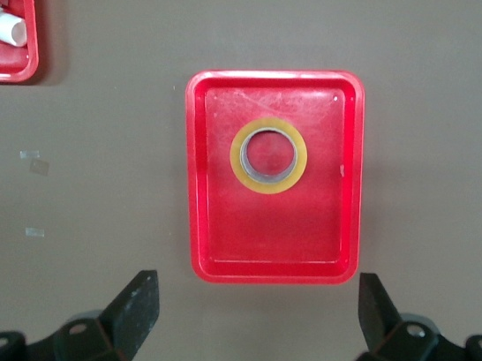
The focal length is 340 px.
### Fingertips: closer than 20 centimetres to the tape at <263, 184>?
No

### Tell me the sideways offset of the plain red tray at <295, 235> relative to the end effector.
Right by 3.2 centimetres

### how much further does the gripper need to advance to be level with the plain red tray at <295, 235>
39.1 centimetres

